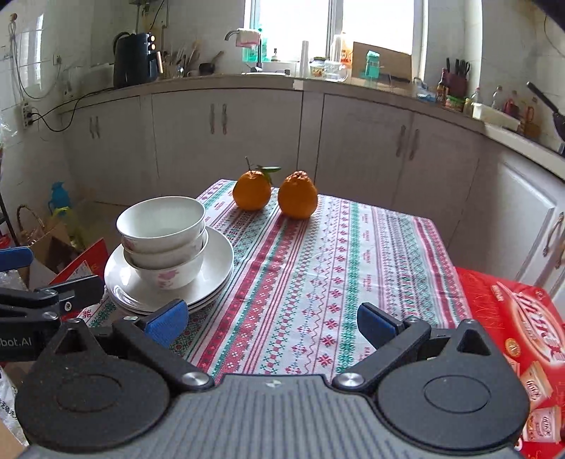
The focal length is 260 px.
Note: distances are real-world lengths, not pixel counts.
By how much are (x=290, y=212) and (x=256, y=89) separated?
747 mm

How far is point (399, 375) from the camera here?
5.4 centimetres

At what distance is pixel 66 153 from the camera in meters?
1.325

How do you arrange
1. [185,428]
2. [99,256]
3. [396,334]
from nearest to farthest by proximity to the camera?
[185,428] → [396,334] → [99,256]

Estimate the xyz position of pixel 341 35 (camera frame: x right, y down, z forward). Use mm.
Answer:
(386, -1193, 1123)

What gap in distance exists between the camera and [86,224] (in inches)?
56.07

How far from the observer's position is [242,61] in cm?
129.6

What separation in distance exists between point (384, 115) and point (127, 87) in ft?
4.054

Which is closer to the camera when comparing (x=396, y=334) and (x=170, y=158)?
(x=396, y=334)

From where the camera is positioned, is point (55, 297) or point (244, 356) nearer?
point (55, 297)

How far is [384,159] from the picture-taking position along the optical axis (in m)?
1.019

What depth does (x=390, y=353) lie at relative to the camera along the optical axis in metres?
0.071

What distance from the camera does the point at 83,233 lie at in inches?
42.13

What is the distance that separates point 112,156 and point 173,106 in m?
0.542

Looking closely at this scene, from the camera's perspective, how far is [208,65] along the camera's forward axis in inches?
50.97

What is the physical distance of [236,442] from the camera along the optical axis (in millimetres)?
36

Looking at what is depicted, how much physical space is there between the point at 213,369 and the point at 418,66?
1753 millimetres

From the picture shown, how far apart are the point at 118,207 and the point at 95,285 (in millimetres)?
1653

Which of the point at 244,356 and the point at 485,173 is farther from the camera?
the point at 485,173

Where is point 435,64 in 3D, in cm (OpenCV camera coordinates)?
(94.1, -103.5, 104.4)

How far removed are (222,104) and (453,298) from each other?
110.3 centimetres

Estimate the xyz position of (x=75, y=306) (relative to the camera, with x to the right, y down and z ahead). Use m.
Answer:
(-0.111, 0.036, 0.114)

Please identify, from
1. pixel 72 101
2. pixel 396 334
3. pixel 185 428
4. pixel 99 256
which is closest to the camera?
pixel 185 428
